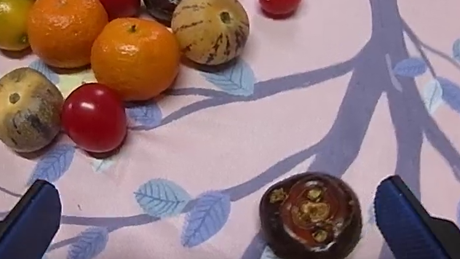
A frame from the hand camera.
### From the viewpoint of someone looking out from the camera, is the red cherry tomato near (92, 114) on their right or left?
left

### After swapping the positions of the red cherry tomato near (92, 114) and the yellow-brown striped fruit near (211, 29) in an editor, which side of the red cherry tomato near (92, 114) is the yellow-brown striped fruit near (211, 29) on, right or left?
left

